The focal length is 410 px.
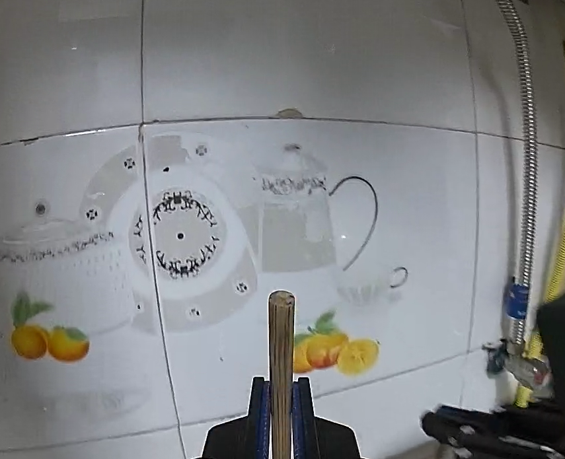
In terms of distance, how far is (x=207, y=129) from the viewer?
11.91 inches

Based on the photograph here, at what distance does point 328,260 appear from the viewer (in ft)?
1.145

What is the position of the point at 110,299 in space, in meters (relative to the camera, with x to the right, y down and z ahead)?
(-0.132, 0.050, 0.287)

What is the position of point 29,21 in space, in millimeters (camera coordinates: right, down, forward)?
(-193, -170, 241)

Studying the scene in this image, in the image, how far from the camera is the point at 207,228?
1.017 feet

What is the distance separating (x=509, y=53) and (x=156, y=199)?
0.435m

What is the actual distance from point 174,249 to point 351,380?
212 mm

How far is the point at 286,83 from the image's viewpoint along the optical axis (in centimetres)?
32.0

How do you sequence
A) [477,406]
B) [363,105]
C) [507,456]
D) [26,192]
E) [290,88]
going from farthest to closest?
[477,406] > [363,105] > [290,88] > [26,192] > [507,456]

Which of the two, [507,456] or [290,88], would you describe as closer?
[507,456]

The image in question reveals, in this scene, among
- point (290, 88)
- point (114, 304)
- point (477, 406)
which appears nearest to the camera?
point (114, 304)

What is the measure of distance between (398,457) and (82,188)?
16.94 inches

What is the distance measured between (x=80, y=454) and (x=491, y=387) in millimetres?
488

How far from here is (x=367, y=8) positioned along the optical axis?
34.0 centimetres

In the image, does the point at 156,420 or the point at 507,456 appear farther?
the point at 156,420

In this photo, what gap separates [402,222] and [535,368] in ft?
0.786

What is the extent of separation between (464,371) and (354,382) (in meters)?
0.160

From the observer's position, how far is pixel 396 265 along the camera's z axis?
376 mm

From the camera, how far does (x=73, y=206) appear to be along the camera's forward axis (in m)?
0.272

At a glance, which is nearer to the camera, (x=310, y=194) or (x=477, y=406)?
(x=310, y=194)

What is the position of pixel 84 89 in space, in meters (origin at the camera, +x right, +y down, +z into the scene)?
(-0.145, -0.109, 0.265)

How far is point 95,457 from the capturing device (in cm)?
29.0

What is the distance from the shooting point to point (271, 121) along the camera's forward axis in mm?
319
